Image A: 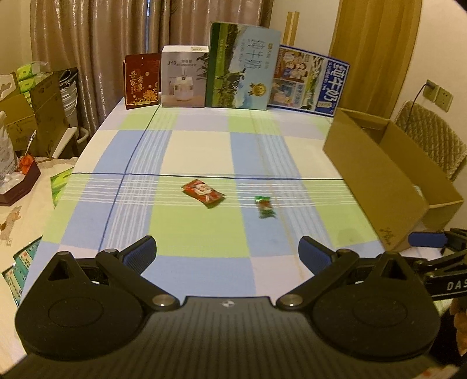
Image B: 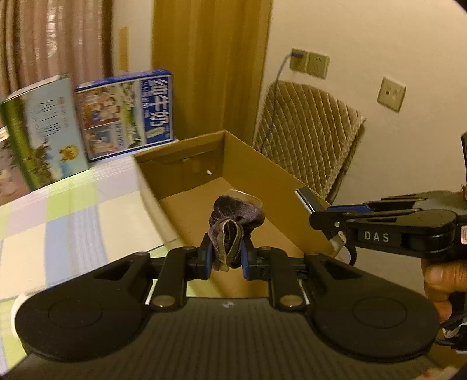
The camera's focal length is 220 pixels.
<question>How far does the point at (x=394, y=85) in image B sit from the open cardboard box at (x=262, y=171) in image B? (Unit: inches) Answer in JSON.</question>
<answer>{"value_in": 21}</answer>
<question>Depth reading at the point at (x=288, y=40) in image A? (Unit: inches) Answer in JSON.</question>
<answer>{"value_in": 37}</answer>
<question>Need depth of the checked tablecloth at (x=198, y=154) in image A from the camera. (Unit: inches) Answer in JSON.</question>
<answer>{"value_in": 18}</answer>
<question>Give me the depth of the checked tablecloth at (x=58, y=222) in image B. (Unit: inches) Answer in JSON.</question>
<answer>{"value_in": 15}</answer>
